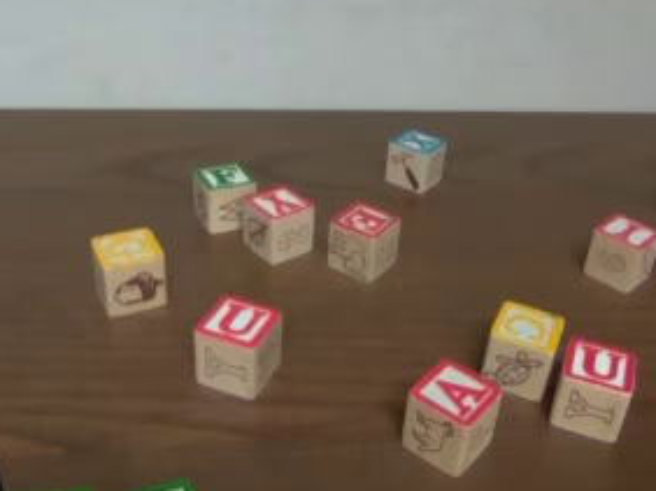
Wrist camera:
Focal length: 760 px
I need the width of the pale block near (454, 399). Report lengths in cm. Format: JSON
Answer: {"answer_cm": 3.6}
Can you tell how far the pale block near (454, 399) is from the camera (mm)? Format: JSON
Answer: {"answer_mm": 307}
